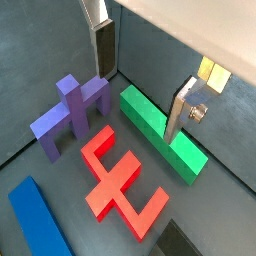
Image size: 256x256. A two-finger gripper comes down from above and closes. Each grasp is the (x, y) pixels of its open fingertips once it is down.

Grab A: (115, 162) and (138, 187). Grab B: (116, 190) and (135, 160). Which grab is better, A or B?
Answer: A

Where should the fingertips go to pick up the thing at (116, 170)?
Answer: [[105, 165], [139, 195]]

